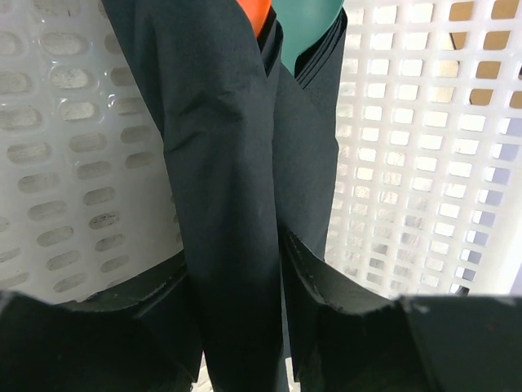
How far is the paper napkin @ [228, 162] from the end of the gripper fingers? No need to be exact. 76 millimetres.
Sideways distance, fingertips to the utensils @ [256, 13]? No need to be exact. Right 4 millimetres.
